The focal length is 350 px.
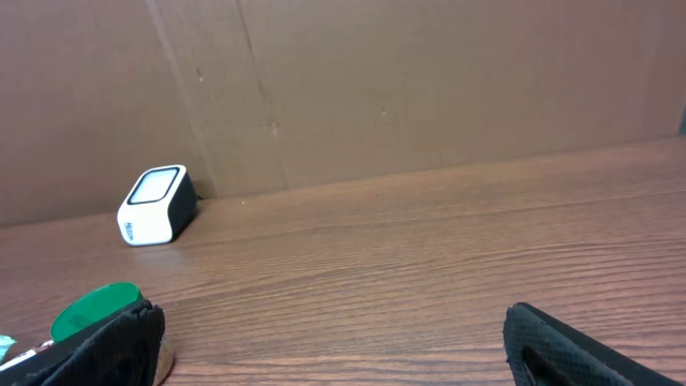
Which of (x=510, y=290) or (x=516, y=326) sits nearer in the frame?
(x=516, y=326)

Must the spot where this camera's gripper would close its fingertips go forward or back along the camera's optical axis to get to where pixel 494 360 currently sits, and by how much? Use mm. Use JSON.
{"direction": "forward", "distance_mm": 176}

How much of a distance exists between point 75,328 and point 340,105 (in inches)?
17.90

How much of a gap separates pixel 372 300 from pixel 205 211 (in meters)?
0.401

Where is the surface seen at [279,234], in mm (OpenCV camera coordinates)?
(-89, 63, 511)

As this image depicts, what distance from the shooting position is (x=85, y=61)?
0.587 meters

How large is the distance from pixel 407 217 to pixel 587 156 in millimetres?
325

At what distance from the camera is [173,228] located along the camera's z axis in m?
0.547

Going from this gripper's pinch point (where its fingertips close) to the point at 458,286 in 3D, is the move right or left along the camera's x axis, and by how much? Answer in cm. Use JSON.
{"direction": "right", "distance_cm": 12.0}

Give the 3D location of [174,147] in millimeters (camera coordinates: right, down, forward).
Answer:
(-309, -82, 647)

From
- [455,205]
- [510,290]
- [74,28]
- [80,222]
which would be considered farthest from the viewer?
[80,222]

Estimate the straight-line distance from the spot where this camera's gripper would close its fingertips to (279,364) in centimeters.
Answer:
24.8

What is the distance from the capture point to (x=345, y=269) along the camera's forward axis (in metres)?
0.410

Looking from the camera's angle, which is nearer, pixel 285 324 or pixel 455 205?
pixel 285 324

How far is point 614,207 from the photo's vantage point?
0.422 m

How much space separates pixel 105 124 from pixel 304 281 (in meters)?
0.512

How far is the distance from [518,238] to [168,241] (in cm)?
50.0

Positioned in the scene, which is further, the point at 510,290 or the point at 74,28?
the point at 74,28

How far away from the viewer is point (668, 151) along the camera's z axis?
20.55 inches

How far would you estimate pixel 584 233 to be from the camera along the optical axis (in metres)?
0.389

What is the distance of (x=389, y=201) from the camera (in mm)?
543

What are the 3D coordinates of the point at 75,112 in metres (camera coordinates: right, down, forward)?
(-0.486, -0.146, 0.633)

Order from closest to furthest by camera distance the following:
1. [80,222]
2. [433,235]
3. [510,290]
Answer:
1. [510,290]
2. [433,235]
3. [80,222]

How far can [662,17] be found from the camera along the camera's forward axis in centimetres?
49.4

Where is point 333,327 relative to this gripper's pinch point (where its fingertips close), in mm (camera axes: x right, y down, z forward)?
(-6, 95, 238)

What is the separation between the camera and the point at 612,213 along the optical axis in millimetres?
410

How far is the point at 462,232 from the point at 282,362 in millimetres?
261
